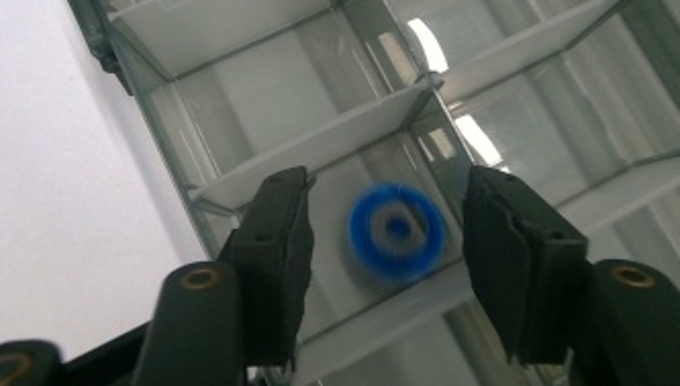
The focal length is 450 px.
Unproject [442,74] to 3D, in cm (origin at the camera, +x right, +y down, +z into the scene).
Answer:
(2.5, -2.9, 10.7)

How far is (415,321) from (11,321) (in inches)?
4.81

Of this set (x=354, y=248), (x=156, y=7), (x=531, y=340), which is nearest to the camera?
(x=531, y=340)

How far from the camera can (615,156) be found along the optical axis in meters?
0.15

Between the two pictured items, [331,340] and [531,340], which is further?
[331,340]

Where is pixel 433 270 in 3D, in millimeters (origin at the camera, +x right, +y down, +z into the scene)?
(30, 24, 140)

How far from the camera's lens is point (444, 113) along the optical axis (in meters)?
0.11

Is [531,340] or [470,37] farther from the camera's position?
[470,37]

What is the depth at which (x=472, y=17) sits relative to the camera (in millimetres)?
153

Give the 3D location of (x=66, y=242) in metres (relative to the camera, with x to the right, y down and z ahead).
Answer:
(-0.085, 0.015, 0.140)

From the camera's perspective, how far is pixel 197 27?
12.3 centimetres

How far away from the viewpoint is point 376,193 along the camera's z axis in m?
0.14

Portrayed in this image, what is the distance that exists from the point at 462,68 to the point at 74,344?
13.8cm

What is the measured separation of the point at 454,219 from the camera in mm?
144

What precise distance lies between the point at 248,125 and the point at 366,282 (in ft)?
0.21

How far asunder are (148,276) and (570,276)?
121 mm

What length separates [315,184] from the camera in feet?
0.47

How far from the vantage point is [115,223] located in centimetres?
14.1

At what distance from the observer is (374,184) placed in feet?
0.47

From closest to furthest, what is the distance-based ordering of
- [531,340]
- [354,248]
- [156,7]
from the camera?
[531,340] < [156,7] < [354,248]

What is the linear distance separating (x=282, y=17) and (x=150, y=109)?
5.7 centimetres

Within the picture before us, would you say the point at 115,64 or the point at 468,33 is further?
the point at 468,33

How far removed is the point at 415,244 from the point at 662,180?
6.7 centimetres
